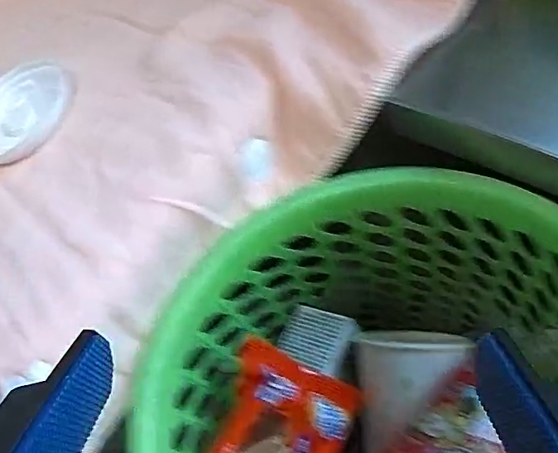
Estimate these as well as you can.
**Question:** For this image, is the camera closer to the white paper cup near (407, 379) or not, when compared with the white plastic lid near (16, 122)?
**Answer:** yes

**Question:** depth of the spot at (222, 79)
I need it in centimeters. Leave out the unit.
**Answer:** 30.2

**Question:** What depth does the camera see the spot at (57, 113) at in centimeters? Leave out the unit.
**Answer:** 33.3

**Question:** How far is the white plastic lid near (16, 122) away from the white paper cup near (407, 379) in centimeters? Leave out the unit.
**Answer:** 32.1

**Question:** How far is the spot at (497, 54) from me, looking through this camera in centimeters? Leave out the unit.
**Answer:** 27.2

**Question:** Taking depth into account, what's the distance between the spot at (497, 54) and the spot at (64, 20) in centimeters? Leave out the unit.
**Answer:** 36.8

**Question:** delta depth the spot at (64, 20) vs the spot at (8, 214) in centimeters? Leave out the unit.
**Answer:** 11.8

**Question:** Estimate the distance that separates the spot at (57, 113) and the spot at (199, 256). I need it in centimeters. Leave out the unit.
**Answer:** 15.7

